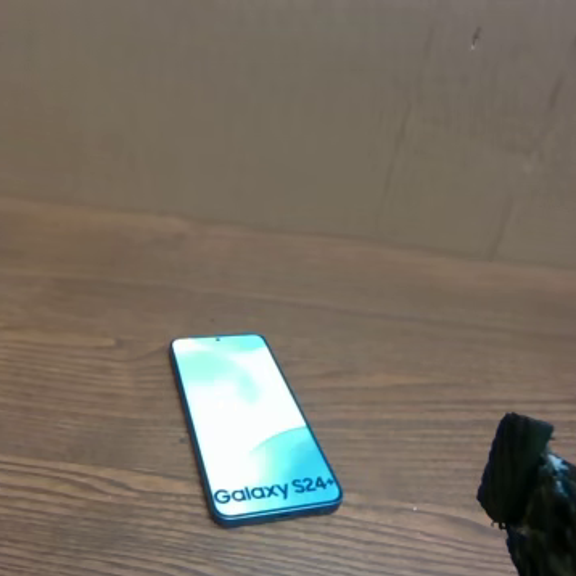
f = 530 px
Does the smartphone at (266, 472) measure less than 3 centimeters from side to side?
nope
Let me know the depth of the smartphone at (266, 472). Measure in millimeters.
292 millimeters
